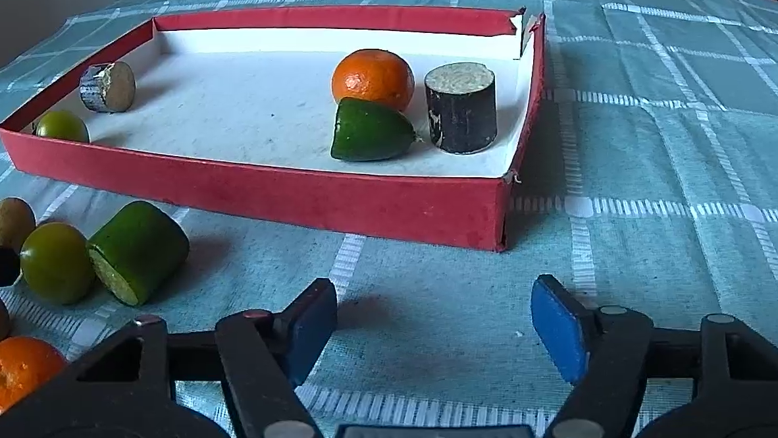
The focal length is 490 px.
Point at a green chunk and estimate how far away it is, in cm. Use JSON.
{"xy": [368, 132], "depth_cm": 22.6}
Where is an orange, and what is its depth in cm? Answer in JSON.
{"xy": [368, 75], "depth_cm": 24.7}
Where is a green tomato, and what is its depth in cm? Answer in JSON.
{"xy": [53, 259], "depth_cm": 14.9}
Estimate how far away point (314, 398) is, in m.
0.137
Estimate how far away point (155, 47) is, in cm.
37.2
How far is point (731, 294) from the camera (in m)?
0.162
